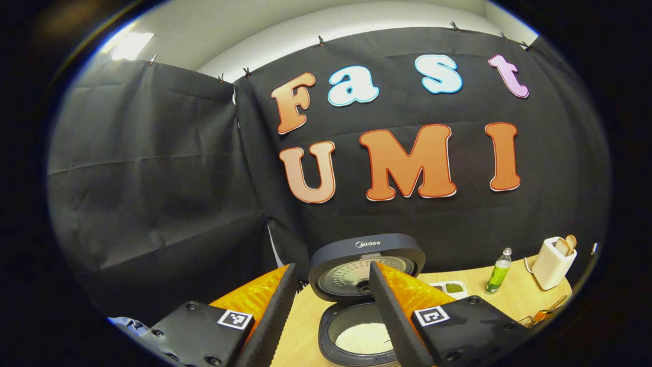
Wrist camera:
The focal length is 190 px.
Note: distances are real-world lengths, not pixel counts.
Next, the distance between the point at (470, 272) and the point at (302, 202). Straight-line distance, the point at (470, 272) to the point at (302, 202): 92.8 centimetres.
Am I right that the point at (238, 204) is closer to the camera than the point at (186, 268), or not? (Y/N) N.
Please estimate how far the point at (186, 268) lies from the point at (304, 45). Going straight from the point at (186, 268) to the point at (304, 45) covers 153.4 centimetres.
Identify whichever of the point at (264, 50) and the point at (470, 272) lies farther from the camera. In terms of distance to the camera, between the point at (264, 50) and the point at (470, 272) the larger belongs to the point at (264, 50).
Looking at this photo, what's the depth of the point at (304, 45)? The point at (304, 45) has a depth from the camera of 90.9 centimetres.
